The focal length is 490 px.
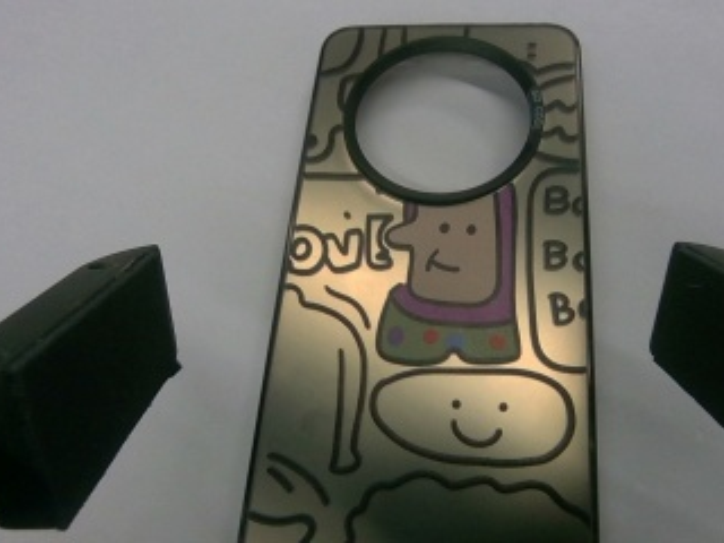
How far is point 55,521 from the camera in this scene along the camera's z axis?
2.43 inches

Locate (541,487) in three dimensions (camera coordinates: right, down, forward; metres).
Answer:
(0.039, 0.047, 0.106)

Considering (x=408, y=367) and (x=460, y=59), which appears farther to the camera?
(x=460, y=59)

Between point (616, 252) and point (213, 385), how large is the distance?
0.373ft

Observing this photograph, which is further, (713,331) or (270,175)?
(270,175)

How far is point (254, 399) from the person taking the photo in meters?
0.131

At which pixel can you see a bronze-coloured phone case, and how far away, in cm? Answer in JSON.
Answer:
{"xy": [431, 261], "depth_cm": 12.6}

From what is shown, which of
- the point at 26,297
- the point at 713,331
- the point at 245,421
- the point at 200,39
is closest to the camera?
the point at 713,331

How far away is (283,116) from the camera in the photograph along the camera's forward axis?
0.525 feet

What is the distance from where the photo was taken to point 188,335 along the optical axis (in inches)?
5.51

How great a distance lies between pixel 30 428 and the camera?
58mm

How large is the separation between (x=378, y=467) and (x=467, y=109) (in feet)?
0.347

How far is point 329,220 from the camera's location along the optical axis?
13.4 centimetres

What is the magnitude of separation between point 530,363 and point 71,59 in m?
0.190

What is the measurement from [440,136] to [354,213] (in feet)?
0.128

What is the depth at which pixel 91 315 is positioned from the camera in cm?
6.8

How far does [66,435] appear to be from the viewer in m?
0.063

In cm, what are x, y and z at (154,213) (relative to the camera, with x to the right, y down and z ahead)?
(-6.5, -1.8, 15.5)
